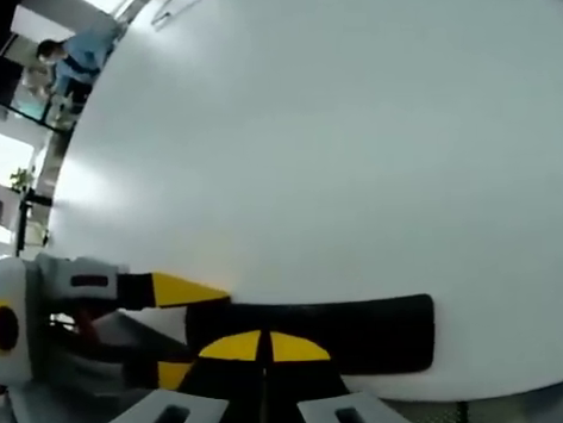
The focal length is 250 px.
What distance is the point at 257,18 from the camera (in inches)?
9.10

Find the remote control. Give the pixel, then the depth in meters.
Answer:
[320, 330], 0.112 meters

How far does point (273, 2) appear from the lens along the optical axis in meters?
0.228

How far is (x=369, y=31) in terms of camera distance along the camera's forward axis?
156mm

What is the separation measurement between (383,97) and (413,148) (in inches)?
1.61

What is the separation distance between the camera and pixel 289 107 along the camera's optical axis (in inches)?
6.84

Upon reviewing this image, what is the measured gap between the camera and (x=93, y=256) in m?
0.284

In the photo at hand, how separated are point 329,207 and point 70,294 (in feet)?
0.527

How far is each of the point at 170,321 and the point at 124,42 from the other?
96.3cm

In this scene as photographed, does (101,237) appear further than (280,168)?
Yes

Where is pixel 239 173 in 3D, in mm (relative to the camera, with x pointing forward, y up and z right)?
(180, 28, -30)

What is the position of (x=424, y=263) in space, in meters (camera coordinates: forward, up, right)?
(0.110, -0.026, 0.072)

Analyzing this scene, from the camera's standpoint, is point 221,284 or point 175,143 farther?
point 175,143

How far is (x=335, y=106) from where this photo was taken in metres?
0.156

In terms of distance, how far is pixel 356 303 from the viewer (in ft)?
0.358

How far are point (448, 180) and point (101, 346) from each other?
21.8cm

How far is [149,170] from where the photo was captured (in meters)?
0.247

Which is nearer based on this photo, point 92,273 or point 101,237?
point 92,273
